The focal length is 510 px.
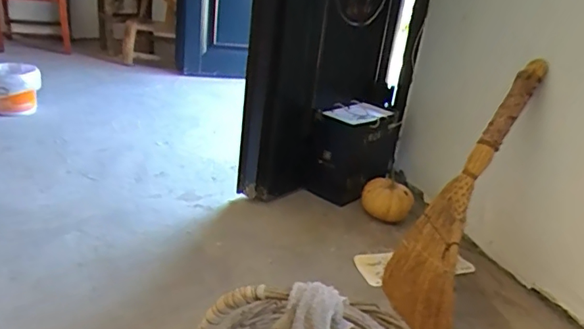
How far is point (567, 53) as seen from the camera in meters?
1.23

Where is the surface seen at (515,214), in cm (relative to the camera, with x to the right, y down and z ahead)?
(64.2, 14.5, 146.8)

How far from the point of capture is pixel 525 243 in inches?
56.54

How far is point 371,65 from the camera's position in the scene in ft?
5.65

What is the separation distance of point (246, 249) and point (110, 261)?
371 mm

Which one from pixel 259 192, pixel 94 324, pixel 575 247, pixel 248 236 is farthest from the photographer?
pixel 259 192

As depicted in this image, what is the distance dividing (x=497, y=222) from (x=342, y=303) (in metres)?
1.01

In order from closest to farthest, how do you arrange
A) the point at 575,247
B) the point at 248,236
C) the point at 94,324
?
the point at 94,324 → the point at 575,247 → the point at 248,236

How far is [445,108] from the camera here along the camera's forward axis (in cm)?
186.1

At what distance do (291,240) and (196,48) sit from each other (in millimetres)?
1225

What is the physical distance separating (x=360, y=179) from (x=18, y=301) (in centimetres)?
108.2

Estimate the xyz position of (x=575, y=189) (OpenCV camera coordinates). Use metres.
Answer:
(0.712, 0.062, 1.283)

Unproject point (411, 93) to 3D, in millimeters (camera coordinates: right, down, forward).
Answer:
(426, -252, 1821)

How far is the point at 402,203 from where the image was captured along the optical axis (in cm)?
160.8

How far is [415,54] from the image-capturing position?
177.0cm

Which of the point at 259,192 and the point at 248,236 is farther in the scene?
the point at 259,192

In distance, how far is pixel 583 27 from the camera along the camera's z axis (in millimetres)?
1195

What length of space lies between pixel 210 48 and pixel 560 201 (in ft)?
5.56

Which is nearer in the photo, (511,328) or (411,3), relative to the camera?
(511,328)

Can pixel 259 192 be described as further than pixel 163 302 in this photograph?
Yes

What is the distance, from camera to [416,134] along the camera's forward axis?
190.8 cm

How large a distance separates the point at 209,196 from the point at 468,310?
2.967 feet

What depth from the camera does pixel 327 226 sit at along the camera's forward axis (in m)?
1.58
